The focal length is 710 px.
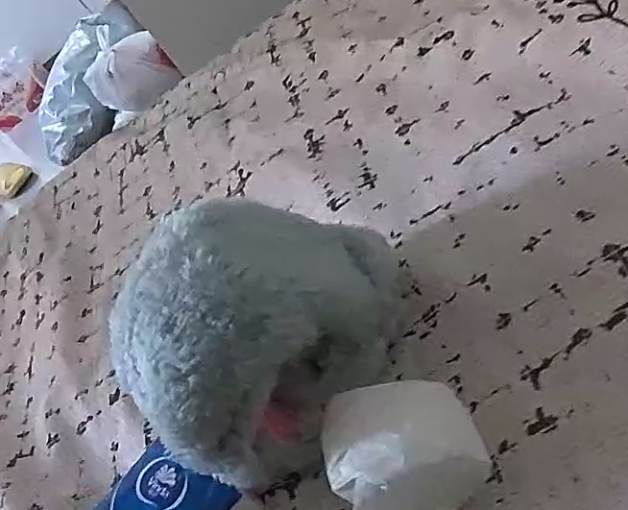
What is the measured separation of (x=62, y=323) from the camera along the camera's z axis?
387mm

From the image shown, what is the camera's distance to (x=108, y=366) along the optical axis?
339 millimetres

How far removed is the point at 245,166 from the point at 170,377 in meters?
0.202

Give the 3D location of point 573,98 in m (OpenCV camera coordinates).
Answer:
(0.101, -0.066, 0.268)

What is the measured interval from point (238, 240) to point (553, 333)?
0.101 metres

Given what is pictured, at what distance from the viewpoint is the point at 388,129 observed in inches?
12.92

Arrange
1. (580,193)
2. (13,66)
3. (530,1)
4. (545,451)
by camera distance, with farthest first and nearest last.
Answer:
1. (13,66)
2. (530,1)
3. (580,193)
4. (545,451)

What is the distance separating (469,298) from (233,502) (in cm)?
10.4

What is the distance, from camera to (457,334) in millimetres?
236

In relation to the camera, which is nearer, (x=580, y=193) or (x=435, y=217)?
(x=580, y=193)

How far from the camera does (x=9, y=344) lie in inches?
16.59

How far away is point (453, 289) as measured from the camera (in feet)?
0.809

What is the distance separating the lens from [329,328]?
0.219 metres

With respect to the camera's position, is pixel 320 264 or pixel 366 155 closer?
pixel 320 264

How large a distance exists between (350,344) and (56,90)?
161.0 centimetres

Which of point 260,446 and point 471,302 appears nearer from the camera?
point 260,446

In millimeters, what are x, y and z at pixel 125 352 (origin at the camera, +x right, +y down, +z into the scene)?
(-59, 29, 220)

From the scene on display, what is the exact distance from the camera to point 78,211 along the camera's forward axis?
480 millimetres

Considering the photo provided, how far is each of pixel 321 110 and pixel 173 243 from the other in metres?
0.172

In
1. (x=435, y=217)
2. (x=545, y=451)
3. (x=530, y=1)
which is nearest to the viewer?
(x=545, y=451)

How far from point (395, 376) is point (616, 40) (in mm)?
165

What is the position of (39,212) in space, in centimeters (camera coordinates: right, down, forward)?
(-20.3, -3.8, 51.2)

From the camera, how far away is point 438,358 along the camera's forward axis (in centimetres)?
23.6
